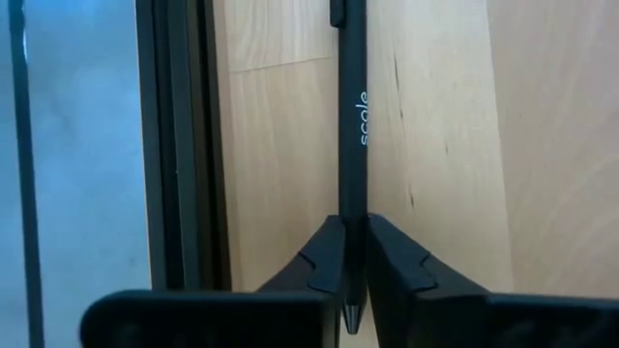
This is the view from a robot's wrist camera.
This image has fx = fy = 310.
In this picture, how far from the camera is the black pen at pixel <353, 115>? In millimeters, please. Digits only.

92

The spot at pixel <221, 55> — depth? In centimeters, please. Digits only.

10.2

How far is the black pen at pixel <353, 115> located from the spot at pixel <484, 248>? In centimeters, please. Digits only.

5.2

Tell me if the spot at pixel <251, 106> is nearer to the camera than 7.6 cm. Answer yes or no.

No.

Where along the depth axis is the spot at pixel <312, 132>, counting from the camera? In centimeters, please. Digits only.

9.7

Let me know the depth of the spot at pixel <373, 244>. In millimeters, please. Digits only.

81

